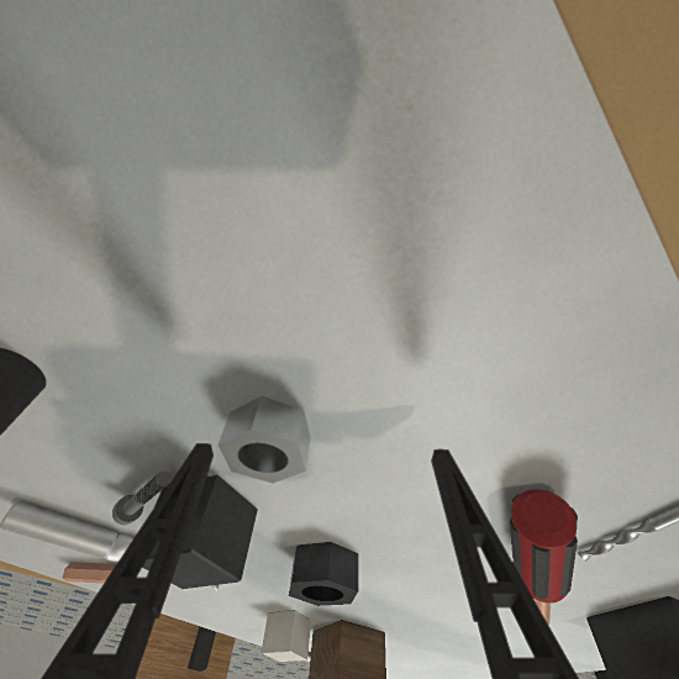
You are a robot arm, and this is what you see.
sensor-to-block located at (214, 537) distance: 14.0 cm
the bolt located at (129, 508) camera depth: 15.8 cm
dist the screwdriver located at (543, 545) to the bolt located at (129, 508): 16.2 cm
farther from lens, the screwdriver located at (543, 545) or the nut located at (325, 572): the nut
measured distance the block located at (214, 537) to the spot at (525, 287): 13.6 cm
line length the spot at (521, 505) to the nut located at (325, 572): 9.5 cm
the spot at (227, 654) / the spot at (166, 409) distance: 231.4 cm
